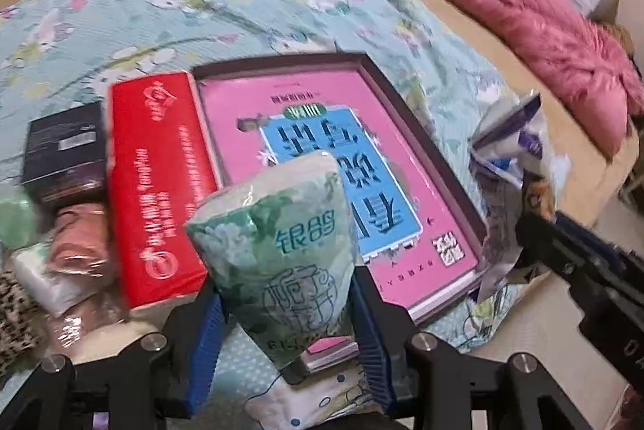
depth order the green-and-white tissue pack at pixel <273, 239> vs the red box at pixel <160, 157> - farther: the red box
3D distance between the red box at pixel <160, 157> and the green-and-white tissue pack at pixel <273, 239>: 15 centimetres
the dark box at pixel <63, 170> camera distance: 22 centimetres
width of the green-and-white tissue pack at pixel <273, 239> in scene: 5 centimetres
